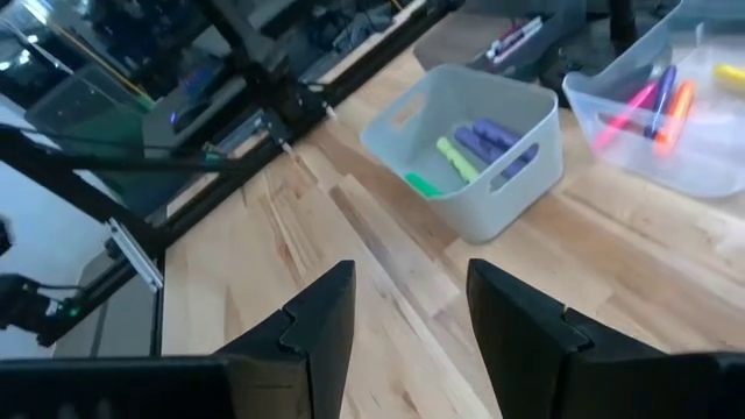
Gripper pointing at the white bin seen at (x=459, y=94) with under 0.05 metres of offset from its axis? Yes or no?
=> No
What's the left-right and up-down distance between where the gripper is pointing and the orange marker seen at (x=668, y=134)?
=> 0.196 metres to the right, then 0.012 metres up
How much more must the gripper move forward for its fingers to be level with the white bin seen at (x=459, y=94)?
=> 0.386 metres
How far past the fingertips, in the pointing direction, is the orange marker seen at (x=668, y=134)?
=> 0.173 metres
